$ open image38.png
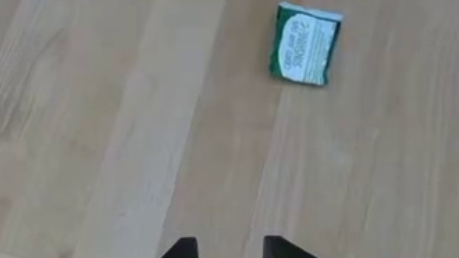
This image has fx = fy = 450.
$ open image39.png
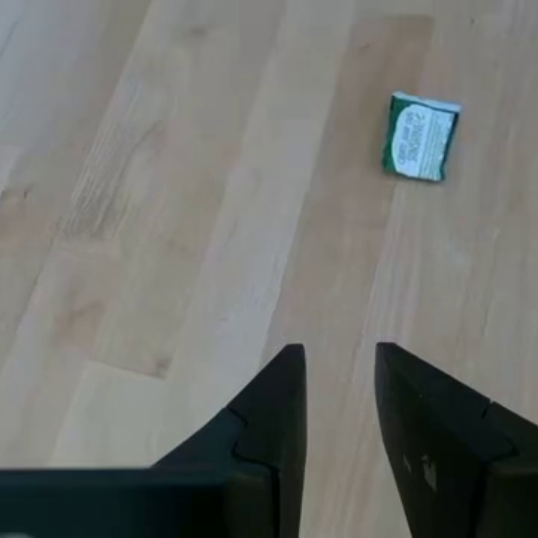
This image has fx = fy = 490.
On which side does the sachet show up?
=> right
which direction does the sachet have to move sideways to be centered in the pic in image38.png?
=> left
